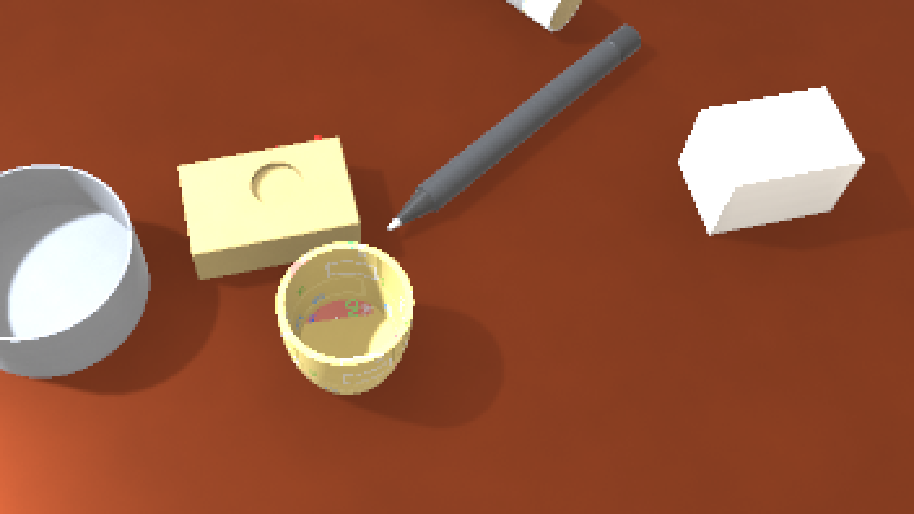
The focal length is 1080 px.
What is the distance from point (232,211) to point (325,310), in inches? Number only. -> 2
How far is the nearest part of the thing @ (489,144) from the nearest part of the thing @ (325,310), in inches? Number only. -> 1
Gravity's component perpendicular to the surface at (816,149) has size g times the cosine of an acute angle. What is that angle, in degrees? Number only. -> 0
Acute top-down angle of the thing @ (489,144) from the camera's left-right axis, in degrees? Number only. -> 45
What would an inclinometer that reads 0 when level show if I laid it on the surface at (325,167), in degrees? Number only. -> 0
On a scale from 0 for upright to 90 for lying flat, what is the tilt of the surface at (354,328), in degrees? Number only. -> 90
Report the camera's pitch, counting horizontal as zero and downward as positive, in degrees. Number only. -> 61
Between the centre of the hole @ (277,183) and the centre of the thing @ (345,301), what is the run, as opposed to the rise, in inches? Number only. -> 3
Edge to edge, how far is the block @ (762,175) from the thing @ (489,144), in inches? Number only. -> 2
